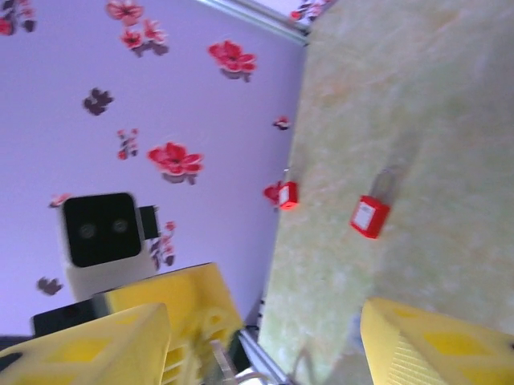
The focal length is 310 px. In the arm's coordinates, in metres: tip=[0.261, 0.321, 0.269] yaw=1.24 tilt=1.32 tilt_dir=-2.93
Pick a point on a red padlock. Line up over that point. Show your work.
Red padlock: pixel (370, 214)
Spot straight below the gripper: right of the image
Offset right in the image ~ -0.168 m
Offset up in the image ~ 0.161 m
Image right, in the arm's axes = (cos(yaw), sin(yaw)) = (cos(1.24), sin(1.24)) = (0.325, 0.946)
Image up, in the arm's axes = (-sin(yaw), cos(yaw)) = (-0.946, 0.325)
Move = offset right * image right + offset up * image up = -0.168 * (0.325, 0.946) + 0.161 * (-0.946, 0.325) = (-0.207, -0.107) m
Target = tip + move = (0.261, 0.321) + (-0.207, -0.107) = (0.054, 0.214) m
Distance to move = sqrt((-0.207)**2 + (-0.107)**2) = 0.233 m
Lined up already (within 0.02 m)? 0.233 >= 0.02, so no
